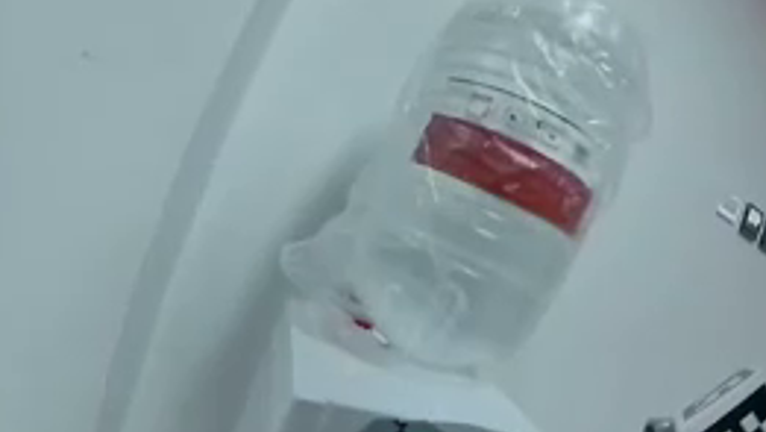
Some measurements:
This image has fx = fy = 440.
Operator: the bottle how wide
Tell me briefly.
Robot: Something like 26.0 cm.
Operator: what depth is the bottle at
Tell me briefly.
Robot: I'd say 44.1 cm.
